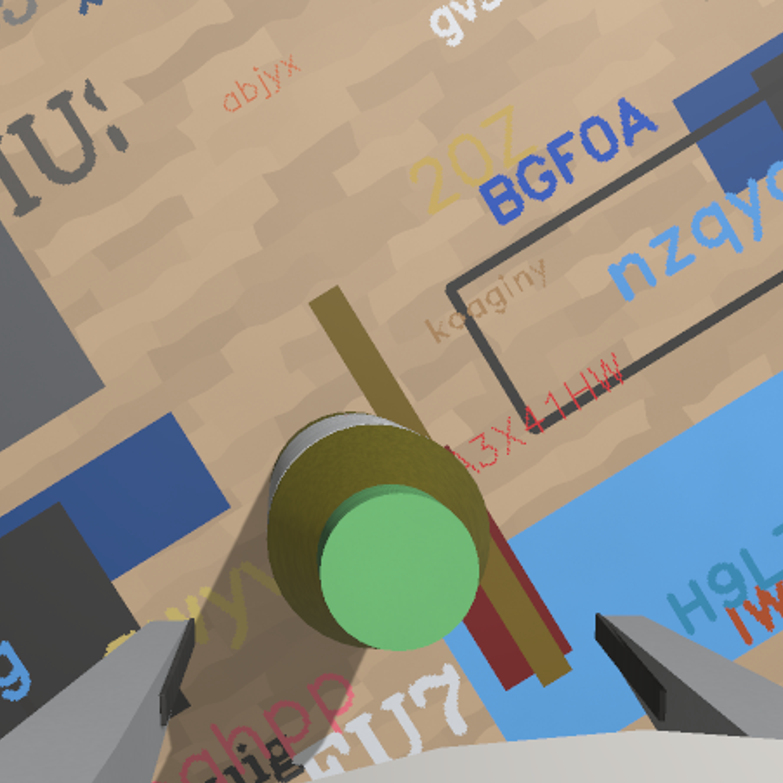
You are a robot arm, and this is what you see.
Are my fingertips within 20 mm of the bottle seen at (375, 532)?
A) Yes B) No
B
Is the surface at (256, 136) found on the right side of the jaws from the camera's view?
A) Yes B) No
B
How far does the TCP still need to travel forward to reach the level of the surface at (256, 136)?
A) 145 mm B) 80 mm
A
